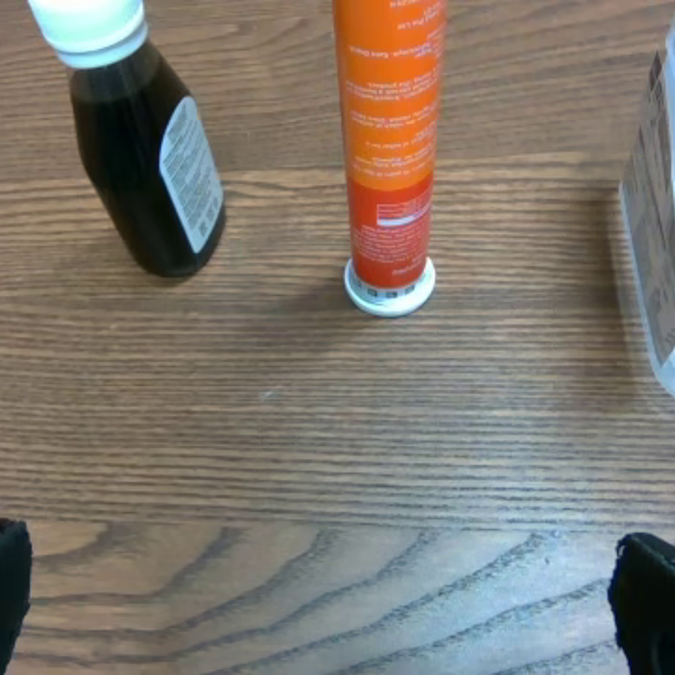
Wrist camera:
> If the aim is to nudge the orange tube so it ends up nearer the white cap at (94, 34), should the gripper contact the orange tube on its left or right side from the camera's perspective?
right
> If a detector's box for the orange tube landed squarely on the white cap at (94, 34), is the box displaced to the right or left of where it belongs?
left
